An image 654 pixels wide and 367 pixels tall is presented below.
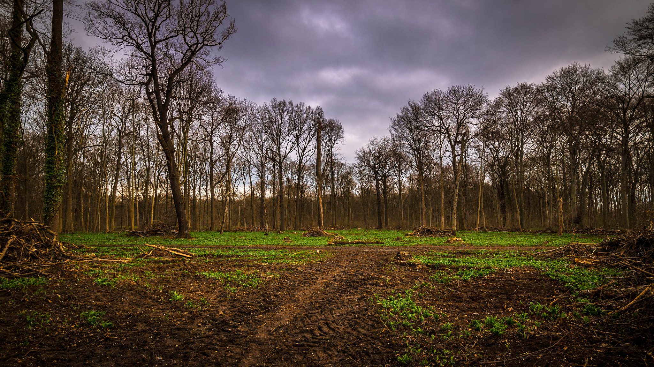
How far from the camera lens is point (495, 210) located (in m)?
37.4

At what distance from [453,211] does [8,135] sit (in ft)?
100

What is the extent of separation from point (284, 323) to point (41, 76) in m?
13.6

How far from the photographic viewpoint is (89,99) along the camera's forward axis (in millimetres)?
22453

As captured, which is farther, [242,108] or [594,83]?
[242,108]

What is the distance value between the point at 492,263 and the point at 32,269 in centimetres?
1239

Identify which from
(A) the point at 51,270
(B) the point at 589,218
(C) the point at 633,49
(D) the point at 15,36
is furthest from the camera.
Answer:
(B) the point at 589,218

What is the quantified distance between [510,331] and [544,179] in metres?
35.7

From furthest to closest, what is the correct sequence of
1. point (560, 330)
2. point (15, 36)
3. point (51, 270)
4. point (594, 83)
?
point (594, 83) → point (15, 36) → point (51, 270) → point (560, 330)

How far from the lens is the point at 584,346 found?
3344 mm

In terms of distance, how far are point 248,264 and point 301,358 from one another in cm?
555

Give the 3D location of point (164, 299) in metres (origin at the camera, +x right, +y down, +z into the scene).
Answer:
(-3.32, 2.37, 5.36)

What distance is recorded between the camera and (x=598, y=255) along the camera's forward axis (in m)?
7.31

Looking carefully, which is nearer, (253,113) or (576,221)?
(576,221)

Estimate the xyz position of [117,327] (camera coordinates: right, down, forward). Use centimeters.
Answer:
(-338, 231, 423)

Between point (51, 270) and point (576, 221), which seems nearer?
point (51, 270)

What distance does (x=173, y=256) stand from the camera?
31.6 ft

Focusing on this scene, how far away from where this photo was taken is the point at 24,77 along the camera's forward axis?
397 inches

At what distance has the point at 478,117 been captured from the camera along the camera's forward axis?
27.1m

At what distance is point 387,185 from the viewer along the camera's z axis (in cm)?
4028

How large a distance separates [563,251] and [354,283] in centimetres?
760

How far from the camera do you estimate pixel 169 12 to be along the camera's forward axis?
16.6 m

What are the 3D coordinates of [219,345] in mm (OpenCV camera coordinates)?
(-1636, 2467, 4000)
